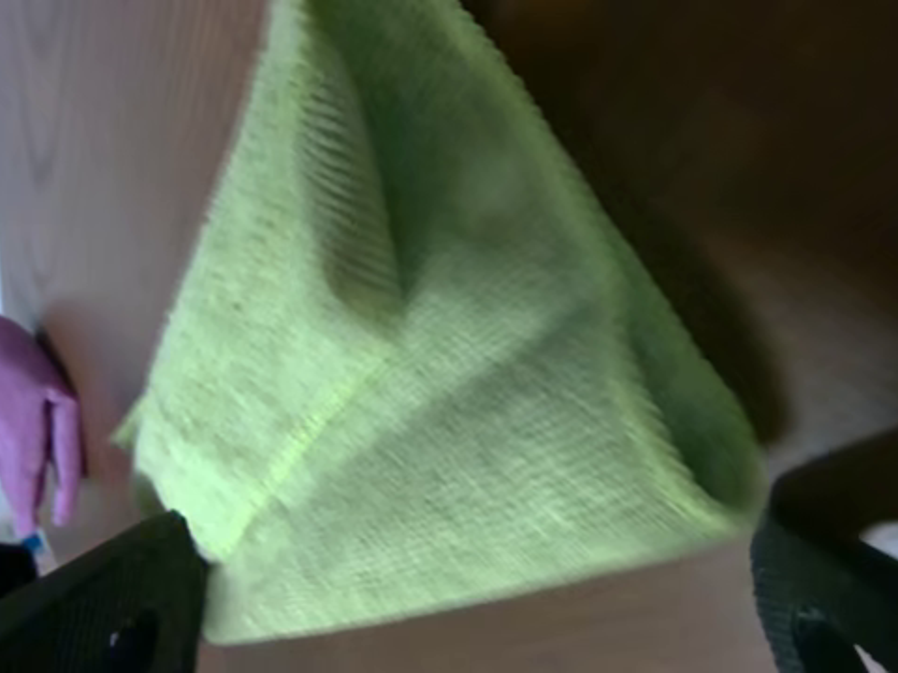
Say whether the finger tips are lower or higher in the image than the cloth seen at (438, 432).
lower
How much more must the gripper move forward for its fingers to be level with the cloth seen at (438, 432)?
about 37 mm
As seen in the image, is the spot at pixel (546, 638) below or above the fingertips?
below
